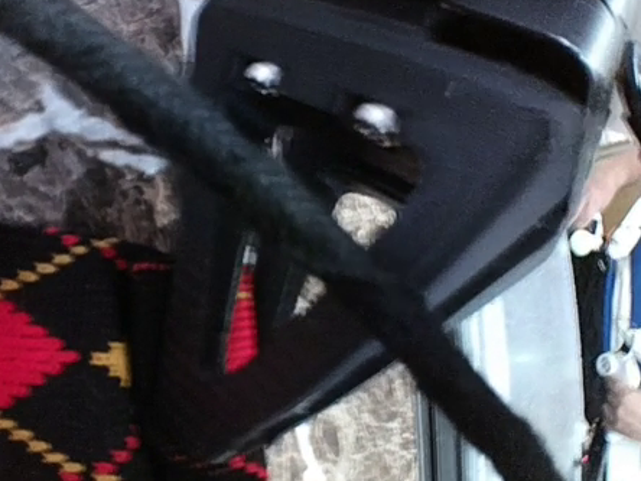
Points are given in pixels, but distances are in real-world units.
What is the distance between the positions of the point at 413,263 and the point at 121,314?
5.0 cm

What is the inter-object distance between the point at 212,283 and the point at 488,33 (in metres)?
0.057

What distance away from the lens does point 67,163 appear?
8.5cm

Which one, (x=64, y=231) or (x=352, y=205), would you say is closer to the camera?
(x=64, y=231)

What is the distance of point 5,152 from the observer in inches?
2.92

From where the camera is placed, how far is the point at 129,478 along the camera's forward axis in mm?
74

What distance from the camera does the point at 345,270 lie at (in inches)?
2.61

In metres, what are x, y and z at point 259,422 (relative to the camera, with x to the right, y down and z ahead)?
(-0.009, 0.029, 0.074)

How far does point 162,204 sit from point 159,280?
0.90 inches

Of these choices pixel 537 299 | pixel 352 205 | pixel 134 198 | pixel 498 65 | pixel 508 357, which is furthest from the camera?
pixel 537 299

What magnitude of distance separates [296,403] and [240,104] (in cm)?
4.9

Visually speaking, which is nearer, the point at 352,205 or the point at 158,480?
the point at 158,480

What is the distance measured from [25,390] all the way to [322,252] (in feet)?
0.167

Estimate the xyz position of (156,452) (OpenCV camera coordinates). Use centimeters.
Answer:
(-2.9, 3.8, 8.0)

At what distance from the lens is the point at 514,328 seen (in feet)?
1.017

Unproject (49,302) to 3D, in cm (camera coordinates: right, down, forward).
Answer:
(-4.3, 1.0, 7.1)

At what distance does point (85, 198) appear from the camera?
87 millimetres

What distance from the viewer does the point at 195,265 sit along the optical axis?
81mm

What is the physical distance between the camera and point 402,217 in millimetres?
63

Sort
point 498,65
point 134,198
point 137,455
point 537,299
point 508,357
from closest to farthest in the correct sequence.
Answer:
1. point 498,65
2. point 137,455
3. point 134,198
4. point 508,357
5. point 537,299

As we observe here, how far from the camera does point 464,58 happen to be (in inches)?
2.20

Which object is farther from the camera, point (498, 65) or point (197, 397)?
point (197, 397)

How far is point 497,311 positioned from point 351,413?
0.162 metres
